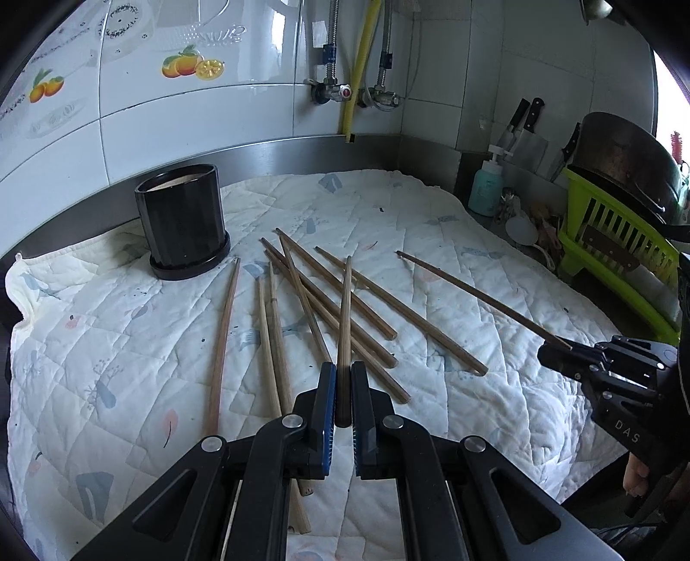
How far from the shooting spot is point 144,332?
0.203 metres

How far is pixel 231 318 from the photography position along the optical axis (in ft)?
0.753

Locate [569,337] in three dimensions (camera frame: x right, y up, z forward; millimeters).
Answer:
(265, -44, 229)

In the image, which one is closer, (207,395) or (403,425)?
(403,425)

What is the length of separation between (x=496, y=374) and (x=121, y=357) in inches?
13.34

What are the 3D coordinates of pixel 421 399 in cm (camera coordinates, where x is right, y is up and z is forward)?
(5.6, -7.4, 18.1)

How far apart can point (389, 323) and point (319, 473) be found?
180 millimetres

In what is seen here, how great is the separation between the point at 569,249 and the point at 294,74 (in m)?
0.583

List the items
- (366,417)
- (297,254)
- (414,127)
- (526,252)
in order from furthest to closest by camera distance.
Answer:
(414,127)
(526,252)
(297,254)
(366,417)

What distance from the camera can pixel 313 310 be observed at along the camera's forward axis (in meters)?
0.245

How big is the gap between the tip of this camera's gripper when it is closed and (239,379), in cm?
9.9

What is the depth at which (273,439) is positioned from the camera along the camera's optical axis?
2.78 inches

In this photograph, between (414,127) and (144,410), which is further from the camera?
(414,127)

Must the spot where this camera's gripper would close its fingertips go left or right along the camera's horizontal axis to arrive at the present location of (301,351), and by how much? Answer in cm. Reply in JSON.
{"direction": "left", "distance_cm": 3.5}

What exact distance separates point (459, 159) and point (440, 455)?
61.0 centimetres

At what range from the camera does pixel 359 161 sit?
0.528 m

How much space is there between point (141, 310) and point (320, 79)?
486 millimetres

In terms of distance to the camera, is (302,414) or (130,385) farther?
(130,385)

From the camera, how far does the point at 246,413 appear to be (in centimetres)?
16.4

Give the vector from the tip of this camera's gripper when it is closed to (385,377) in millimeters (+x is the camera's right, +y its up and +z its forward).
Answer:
(30, -23, 60)

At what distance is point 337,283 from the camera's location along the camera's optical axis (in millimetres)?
270

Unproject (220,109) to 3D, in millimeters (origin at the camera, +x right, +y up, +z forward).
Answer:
(-197, 298, 302)

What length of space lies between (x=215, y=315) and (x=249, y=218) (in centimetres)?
21.2

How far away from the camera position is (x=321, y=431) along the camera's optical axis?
0.077m

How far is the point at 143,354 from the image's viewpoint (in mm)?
184

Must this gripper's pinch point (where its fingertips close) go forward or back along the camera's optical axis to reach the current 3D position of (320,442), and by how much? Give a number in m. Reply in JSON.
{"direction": "back", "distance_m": 0.056}

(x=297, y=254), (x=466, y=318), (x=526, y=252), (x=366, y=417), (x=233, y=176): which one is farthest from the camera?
(x=526, y=252)
